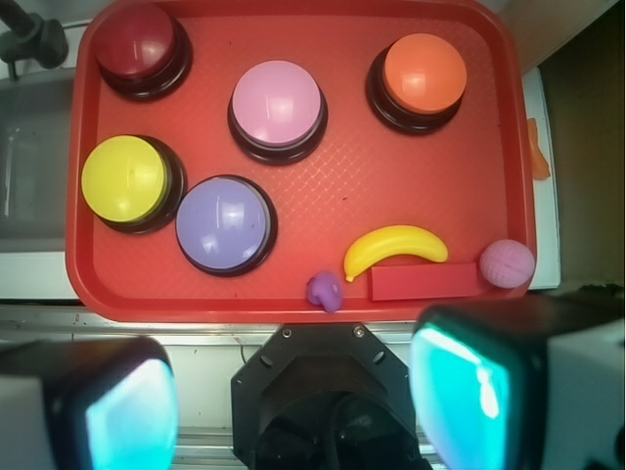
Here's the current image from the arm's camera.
(1) What's the grasp width for the purple button at (x=225, y=222) (mm)?
Solution: 75 millimeters
(2) Depth reading at the yellow button at (x=122, y=178) (mm)?
Solution: 241 millimeters
(3) Quick one: depth of the purple button at (x=225, y=222) (mm)?
Solution: 239 millimeters
